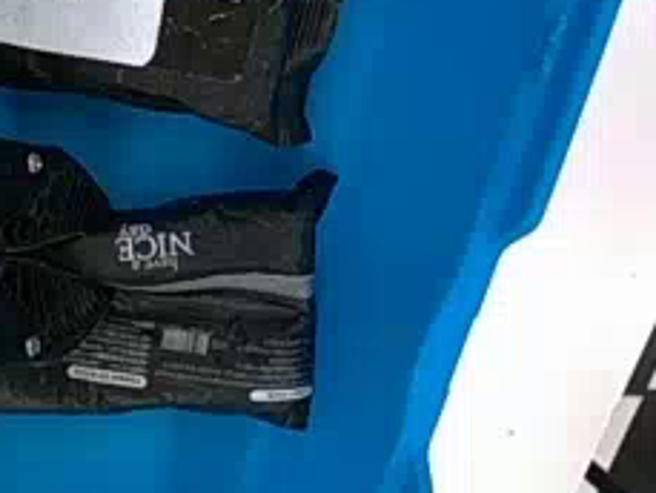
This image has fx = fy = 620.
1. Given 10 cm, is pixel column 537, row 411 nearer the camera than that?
no
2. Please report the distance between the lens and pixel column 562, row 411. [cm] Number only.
31.4
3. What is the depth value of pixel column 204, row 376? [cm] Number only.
23.2
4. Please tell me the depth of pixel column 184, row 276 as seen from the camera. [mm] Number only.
223
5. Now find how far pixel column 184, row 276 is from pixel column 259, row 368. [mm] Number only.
45
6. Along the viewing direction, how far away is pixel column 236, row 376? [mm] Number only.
233
